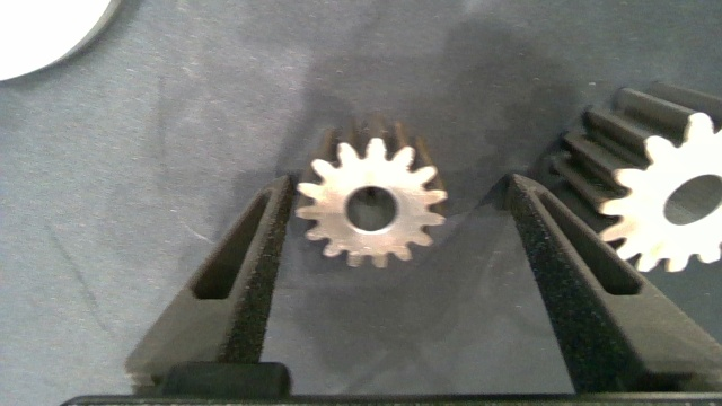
> I'd like to know which is nearer the camera: the point at [478, 131] or the point at [555, 241].
The point at [555, 241]
> Checking: how far is the point at [258, 46] from my camera right now?
0.105 metres
> Less than 0.045 metres from the camera: is that where the point at [67, 61] is? Write 1 for yes and 0 for no.
0
> Tell me the distance from the camera to the point at [295, 103].
0.113 metres
> What distance separates the point at [510, 134] from the camera?
0.118 metres
